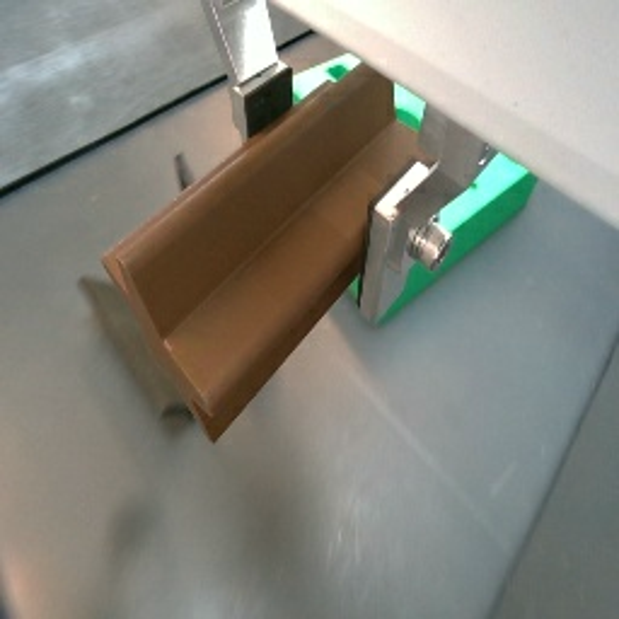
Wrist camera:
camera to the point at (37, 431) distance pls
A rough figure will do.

27 centimeters

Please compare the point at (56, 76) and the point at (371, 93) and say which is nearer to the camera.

The point at (371, 93)

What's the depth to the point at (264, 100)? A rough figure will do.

14 centimeters

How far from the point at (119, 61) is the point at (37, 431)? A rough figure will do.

33 centimeters

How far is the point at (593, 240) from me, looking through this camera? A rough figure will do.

39 centimeters

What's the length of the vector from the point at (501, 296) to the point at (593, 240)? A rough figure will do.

13 centimeters

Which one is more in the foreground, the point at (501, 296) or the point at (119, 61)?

The point at (501, 296)

